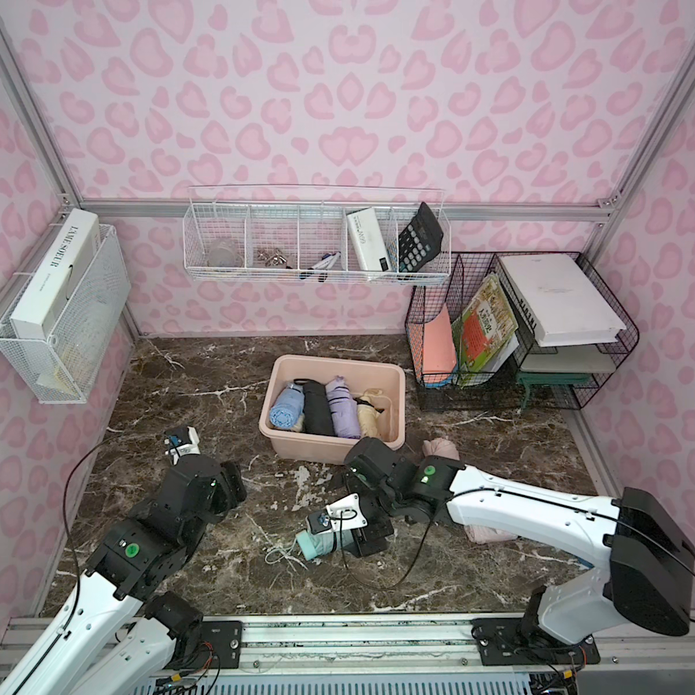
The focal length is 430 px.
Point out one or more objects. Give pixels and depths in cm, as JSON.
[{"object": "white wire side basket", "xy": [62, 367], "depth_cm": 74.4}, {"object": "pink folder", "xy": [437, 343], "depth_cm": 115.5}, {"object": "black calculator", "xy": [421, 238], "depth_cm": 93.1}, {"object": "green red book", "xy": [485, 337], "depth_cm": 103.6}, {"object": "white long box", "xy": [41, 309], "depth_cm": 67.3}, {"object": "white paper stack", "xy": [559, 301], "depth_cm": 95.9}]
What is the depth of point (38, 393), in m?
0.794
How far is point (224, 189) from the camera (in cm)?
95.6
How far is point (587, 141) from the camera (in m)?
0.879
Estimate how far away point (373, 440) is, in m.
0.631
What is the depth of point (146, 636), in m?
0.617
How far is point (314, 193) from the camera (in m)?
0.970
